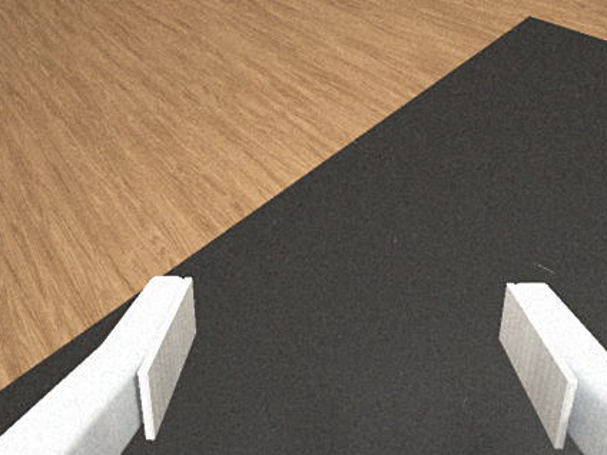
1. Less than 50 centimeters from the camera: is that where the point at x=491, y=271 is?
Yes.
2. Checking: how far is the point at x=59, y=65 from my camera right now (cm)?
236.7 centimeters.
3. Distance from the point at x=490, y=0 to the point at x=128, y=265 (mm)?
1425 millimeters.
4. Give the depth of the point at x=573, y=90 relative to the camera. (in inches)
20.1 inches.
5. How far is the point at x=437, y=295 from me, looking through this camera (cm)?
41.1 centimeters.
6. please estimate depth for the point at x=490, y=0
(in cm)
184.2 centimeters.
